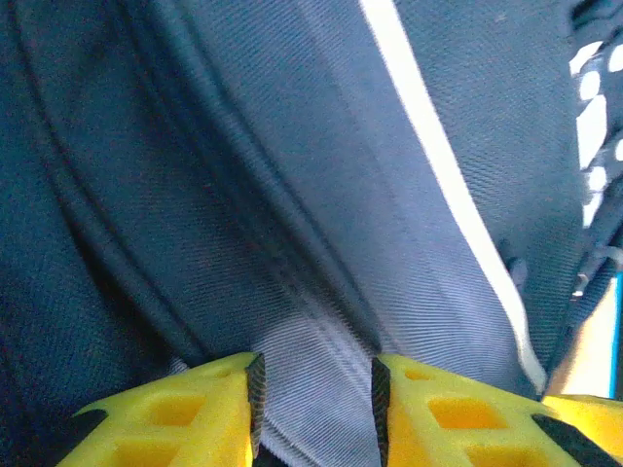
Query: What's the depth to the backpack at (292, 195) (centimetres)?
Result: 8.2 centimetres
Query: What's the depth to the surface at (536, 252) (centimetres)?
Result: 17.1 centimetres
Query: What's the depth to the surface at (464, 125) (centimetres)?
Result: 12.6 centimetres
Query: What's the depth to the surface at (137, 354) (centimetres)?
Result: 7.6 centimetres
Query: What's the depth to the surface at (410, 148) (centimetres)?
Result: 10.6 centimetres
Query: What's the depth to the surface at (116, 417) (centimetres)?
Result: 6.1 centimetres
